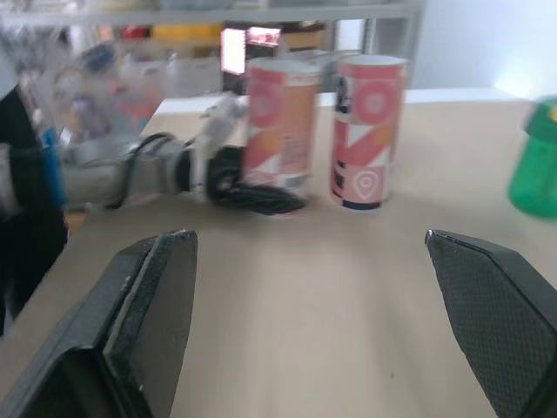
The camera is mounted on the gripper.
Please tell me the depth of pixel x=401, y=385 as seen from the camera. Answer: Somewhere near 20.8 centimeters.
Please tell me the depth of pixel x=516, y=180 as seen from the camera. Answer: Somewhere near 37.5 centimeters.
Please tell me the depth of pixel x=448, y=287 as seen from the camera. Answer: Somewhere near 9.2 centimeters.
